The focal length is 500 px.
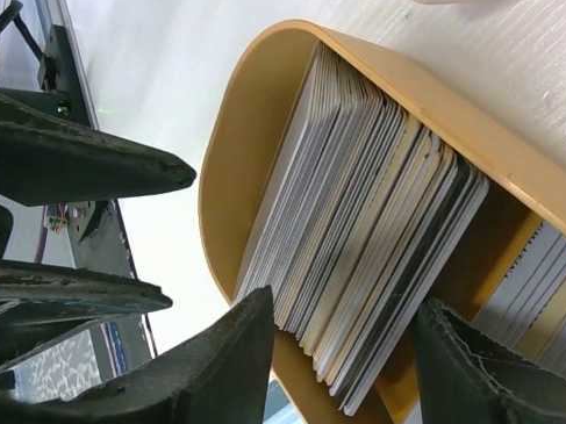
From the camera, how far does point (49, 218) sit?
1.645 ft

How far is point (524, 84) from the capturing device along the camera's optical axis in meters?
0.14

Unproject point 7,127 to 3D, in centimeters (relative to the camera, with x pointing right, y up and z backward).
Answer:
(-7.3, 2.2, -14.6)

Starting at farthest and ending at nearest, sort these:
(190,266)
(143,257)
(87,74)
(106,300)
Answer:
1. (87,74)
2. (143,257)
3. (190,266)
4. (106,300)

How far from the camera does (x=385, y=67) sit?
0.13 m

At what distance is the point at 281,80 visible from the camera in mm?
182

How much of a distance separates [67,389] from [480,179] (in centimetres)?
53.2

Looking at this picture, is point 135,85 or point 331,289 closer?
point 331,289

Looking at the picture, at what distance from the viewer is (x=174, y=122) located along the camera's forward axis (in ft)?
1.06

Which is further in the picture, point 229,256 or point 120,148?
point 229,256

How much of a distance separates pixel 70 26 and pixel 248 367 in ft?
1.54

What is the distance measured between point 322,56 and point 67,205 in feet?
1.30

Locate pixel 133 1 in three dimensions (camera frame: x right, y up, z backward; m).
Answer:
(-0.102, 0.145, -0.371)

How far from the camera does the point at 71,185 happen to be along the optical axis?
6.68 inches

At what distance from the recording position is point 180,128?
1.044ft

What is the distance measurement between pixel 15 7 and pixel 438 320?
442 mm

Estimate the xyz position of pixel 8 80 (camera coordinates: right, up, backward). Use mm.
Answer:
(-316, 152, -636)

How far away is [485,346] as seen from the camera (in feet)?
0.30

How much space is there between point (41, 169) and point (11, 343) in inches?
2.17

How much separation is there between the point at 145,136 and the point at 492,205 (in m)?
0.28

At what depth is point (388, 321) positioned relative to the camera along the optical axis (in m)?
0.14

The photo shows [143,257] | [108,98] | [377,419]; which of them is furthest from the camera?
[108,98]

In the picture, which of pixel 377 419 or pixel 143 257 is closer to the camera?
pixel 377 419
